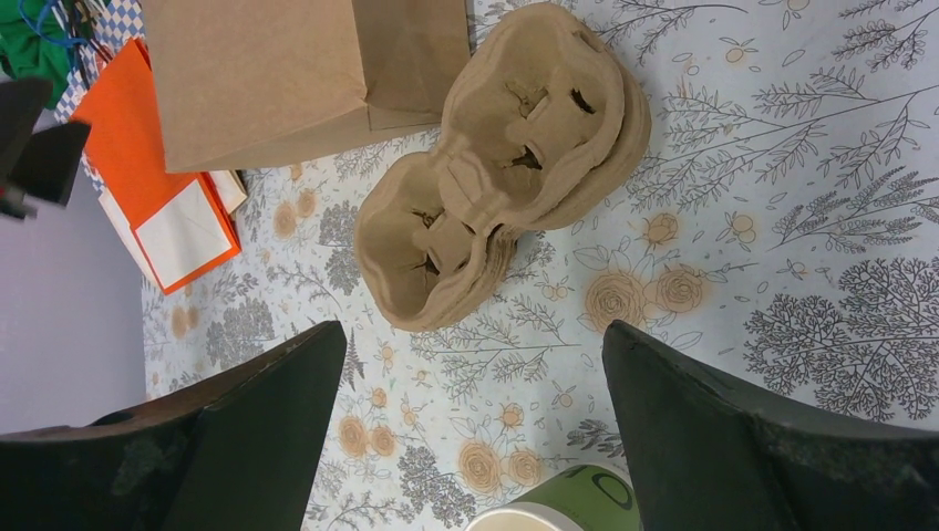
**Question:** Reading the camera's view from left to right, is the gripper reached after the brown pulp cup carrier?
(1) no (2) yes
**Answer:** 1

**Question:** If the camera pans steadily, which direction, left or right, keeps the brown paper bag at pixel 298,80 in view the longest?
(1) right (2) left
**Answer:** 2

